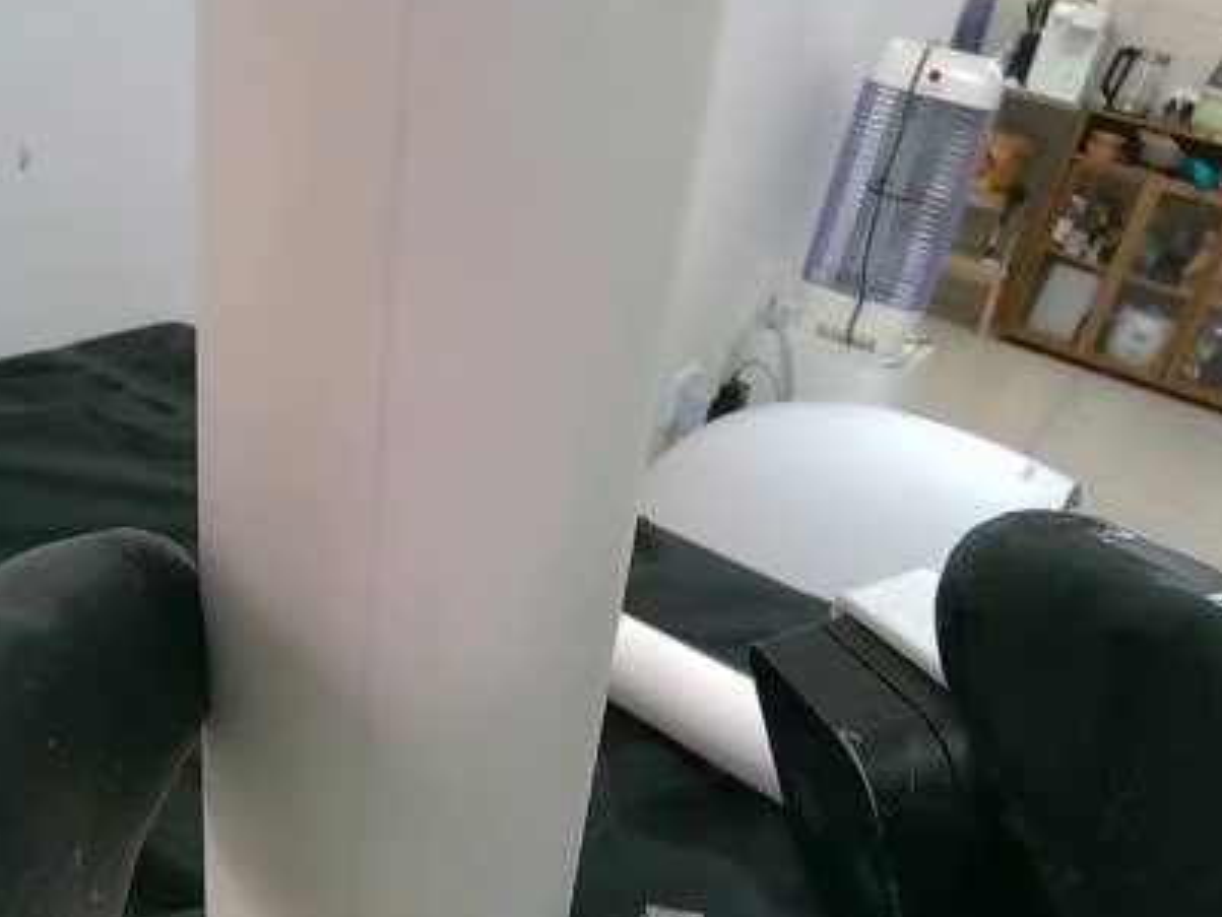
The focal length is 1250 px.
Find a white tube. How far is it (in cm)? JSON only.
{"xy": [684, 690], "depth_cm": 51.7}
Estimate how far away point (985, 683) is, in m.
0.093
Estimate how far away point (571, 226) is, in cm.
7.7
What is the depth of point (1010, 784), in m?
0.092
